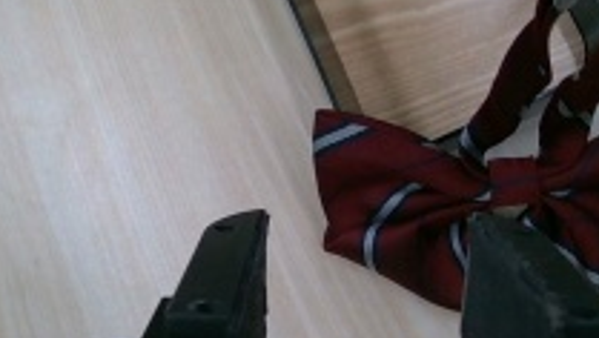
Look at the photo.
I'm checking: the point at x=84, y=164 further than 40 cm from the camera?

No.

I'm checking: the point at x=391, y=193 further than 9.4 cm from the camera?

Yes.

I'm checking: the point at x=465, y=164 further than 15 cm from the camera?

Yes.

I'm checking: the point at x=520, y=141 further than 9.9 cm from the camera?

Yes.

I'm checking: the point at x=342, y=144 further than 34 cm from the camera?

No.

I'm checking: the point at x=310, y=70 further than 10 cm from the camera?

Yes.

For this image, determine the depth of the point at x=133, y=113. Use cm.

25.9 cm.

